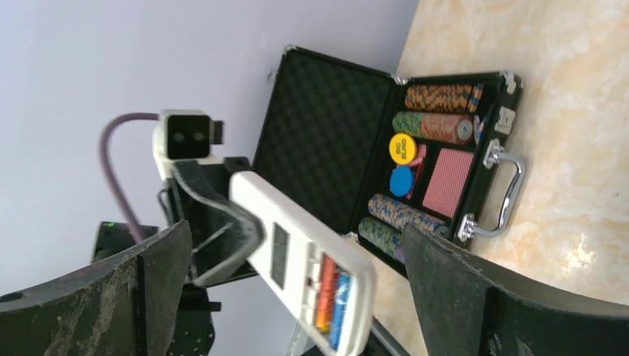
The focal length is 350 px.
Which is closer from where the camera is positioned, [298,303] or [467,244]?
[298,303]

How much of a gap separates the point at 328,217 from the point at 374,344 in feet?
0.740

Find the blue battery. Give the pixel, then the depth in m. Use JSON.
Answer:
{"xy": [342, 309], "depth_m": 0.154}

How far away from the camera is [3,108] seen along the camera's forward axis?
513 millimetres

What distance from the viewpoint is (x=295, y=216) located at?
18.1 centimetres

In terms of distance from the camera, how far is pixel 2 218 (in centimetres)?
54.5

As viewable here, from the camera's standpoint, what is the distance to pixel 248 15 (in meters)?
0.611

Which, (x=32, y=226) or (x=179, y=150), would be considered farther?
(x=32, y=226)

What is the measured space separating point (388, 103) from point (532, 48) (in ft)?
0.741

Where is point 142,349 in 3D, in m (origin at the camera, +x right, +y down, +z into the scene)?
(-0.051, 0.051, 0.101)

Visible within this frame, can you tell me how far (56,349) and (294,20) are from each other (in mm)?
663

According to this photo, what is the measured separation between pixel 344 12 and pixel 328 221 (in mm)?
401

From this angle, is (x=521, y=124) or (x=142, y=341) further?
(x=521, y=124)

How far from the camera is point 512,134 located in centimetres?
44.5

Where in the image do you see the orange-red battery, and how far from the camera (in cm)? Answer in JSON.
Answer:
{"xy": [327, 294], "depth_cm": 16.1}

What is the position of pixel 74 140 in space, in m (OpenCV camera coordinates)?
(-0.391, -0.061, 0.557)

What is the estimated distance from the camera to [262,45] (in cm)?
63.3

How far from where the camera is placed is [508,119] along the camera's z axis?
42.6 cm

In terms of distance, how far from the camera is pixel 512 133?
0.445 m
